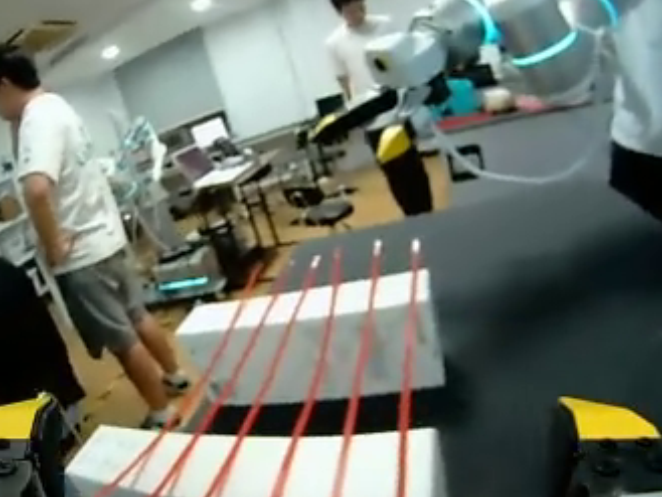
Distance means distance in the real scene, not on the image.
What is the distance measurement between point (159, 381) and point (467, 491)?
1.59 metres

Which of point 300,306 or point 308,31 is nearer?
point 300,306

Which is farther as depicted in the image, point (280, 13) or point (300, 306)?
point (280, 13)

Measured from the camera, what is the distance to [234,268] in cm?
293.5

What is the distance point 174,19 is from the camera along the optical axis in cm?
418.1

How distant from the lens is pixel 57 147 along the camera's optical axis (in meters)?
1.12

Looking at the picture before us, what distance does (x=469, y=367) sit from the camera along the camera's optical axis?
434 millimetres

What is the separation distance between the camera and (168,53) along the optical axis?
514.4 cm

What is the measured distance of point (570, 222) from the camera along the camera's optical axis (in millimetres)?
655

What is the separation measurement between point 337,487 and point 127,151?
10.577 feet

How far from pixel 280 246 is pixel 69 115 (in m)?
2.23

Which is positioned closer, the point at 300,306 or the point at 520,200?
the point at 300,306

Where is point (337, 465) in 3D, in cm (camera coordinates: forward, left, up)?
(23.1, -0.5, -12.9)

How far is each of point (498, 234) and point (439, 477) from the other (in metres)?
0.56

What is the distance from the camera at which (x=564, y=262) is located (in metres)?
0.55

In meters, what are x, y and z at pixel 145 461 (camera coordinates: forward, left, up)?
(0.262, 0.132, -0.158)

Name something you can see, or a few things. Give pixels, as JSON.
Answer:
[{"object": "red strands", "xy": [353, 403]}]

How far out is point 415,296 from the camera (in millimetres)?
392
